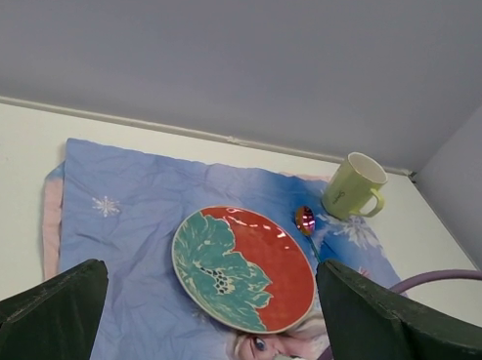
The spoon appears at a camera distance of 0.67 meters.
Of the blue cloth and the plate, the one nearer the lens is the blue cloth.
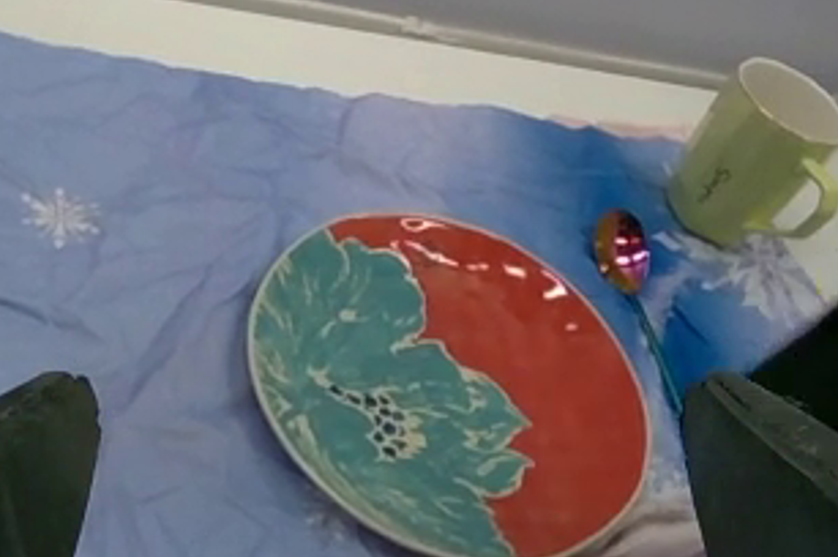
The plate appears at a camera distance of 0.55 meters.
